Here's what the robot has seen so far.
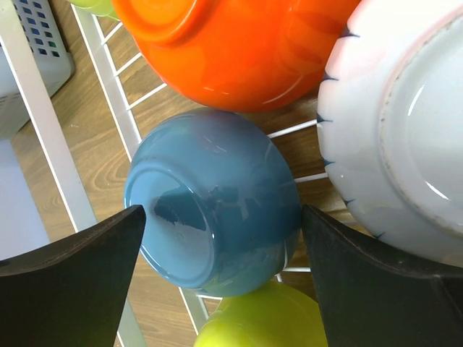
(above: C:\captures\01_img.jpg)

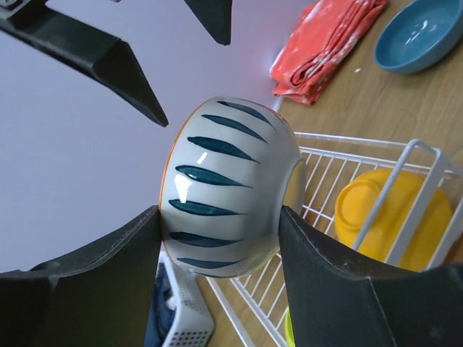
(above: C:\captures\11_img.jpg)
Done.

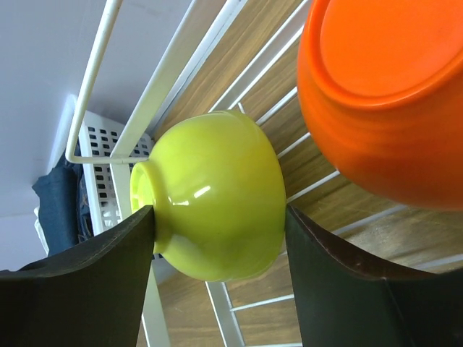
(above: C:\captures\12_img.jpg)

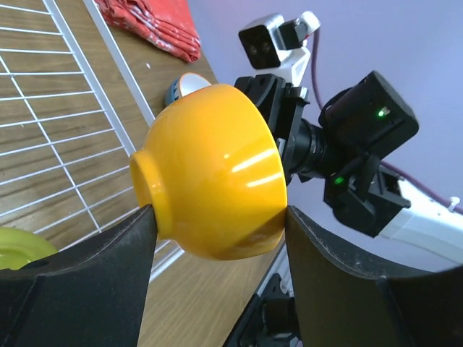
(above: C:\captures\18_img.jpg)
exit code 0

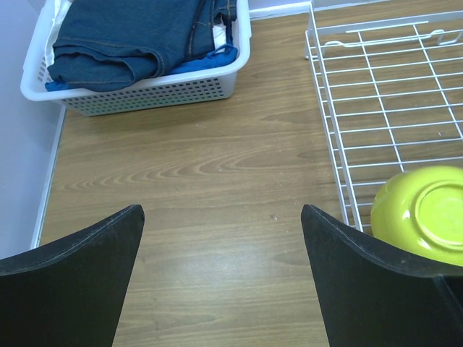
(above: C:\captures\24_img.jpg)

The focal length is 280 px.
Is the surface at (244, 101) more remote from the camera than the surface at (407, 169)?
yep
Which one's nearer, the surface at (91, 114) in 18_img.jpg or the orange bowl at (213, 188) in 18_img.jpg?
the orange bowl at (213, 188) in 18_img.jpg
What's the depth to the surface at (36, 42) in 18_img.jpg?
around 366 mm
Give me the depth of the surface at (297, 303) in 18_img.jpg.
around 117 mm
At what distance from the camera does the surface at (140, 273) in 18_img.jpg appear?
around 116 mm
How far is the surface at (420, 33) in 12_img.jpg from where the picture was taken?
around 65 mm
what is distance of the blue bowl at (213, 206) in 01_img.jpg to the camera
around 126 mm
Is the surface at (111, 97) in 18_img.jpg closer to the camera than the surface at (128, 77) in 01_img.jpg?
nope
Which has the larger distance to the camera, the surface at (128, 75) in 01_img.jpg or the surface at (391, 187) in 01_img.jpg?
the surface at (128, 75) in 01_img.jpg
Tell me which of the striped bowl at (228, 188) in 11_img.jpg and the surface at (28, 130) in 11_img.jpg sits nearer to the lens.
the striped bowl at (228, 188) in 11_img.jpg
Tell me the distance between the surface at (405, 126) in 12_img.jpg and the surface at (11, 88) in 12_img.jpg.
around 382 mm
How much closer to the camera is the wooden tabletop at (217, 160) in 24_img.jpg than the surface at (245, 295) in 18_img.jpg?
88 mm
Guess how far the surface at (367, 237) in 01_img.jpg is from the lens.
around 98 mm
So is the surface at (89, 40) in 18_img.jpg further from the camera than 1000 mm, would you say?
nope
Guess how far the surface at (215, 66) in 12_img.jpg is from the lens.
around 288 mm
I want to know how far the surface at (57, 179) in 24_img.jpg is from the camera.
around 473 mm
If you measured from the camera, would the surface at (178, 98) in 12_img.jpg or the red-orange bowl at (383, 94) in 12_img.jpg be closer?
the red-orange bowl at (383, 94) in 12_img.jpg
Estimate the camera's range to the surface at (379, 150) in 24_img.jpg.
around 419 mm
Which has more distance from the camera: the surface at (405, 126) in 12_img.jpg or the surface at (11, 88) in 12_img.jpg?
the surface at (11, 88) in 12_img.jpg
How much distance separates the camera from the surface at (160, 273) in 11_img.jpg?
around 693 mm
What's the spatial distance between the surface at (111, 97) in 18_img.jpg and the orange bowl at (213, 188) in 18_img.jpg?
around 375 mm
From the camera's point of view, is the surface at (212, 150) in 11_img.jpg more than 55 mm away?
yep
